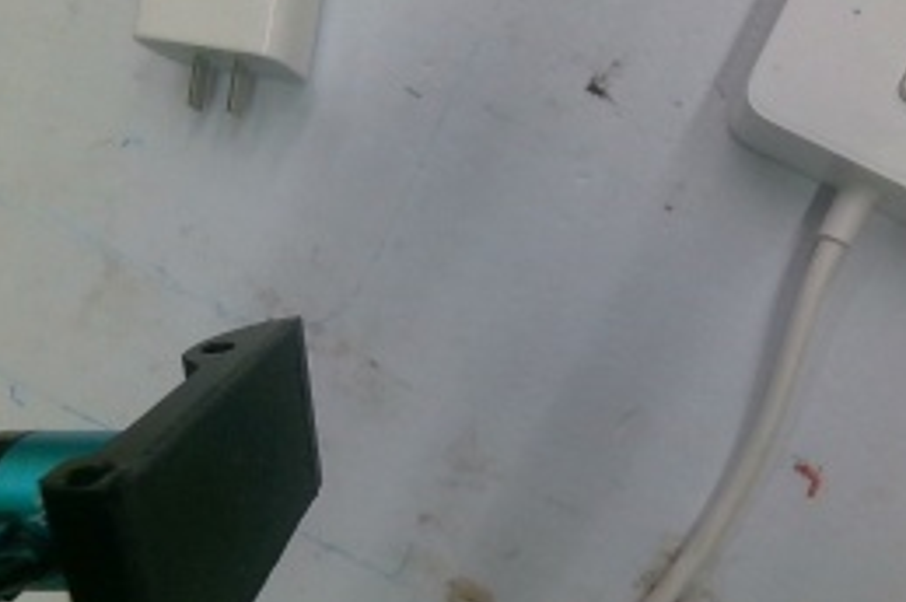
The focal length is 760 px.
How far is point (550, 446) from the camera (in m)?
0.24
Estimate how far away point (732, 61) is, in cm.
23.1
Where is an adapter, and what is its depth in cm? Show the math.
Location: (236, 8)
Endpoints: (138, 19), (320, 19)
Apparent size = 320 − 138 = 182 px
Real size ≈ 5.2 cm
Depth = focal length × real size / apparent size = 760 × 5.2 / 182 = 21.7 cm
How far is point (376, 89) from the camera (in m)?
0.24
